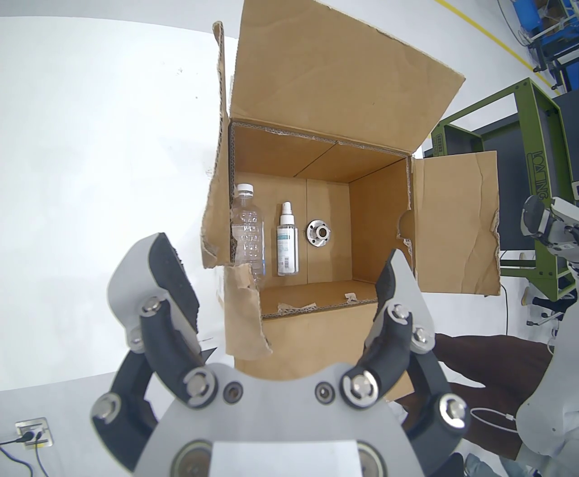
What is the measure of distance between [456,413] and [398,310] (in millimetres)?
36

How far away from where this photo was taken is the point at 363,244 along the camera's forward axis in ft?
1.516

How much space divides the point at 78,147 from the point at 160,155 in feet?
0.387

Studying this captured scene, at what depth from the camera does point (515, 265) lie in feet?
3.104

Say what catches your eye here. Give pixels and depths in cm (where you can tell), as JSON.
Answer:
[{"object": "open box", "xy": [316, 334], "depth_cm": 26.5}, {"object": "small round metal fitting", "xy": [319, 232], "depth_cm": 45.9}, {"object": "spray bottle", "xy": [288, 241], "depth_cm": 40.2}, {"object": "clear water bottle", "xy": [247, 230]}]

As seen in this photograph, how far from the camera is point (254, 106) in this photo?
245 millimetres

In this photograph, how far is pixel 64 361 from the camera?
296mm

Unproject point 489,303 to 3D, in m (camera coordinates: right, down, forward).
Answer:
(1.875, 0.559, 1.829)

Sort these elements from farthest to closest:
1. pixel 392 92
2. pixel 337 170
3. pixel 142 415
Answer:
pixel 337 170, pixel 392 92, pixel 142 415

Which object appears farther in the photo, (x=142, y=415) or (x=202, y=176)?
(x=202, y=176)

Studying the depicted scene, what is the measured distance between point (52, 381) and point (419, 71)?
653mm

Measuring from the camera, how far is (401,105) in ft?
0.899

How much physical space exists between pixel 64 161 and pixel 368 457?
18.52 inches

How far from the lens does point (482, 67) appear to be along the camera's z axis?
2.056m

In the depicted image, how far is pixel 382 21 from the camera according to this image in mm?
1490

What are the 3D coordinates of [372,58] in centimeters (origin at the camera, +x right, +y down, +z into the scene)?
(9.8, -19.8, 22.1)

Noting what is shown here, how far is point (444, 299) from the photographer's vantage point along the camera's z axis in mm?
1591

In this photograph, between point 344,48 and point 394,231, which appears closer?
point 344,48
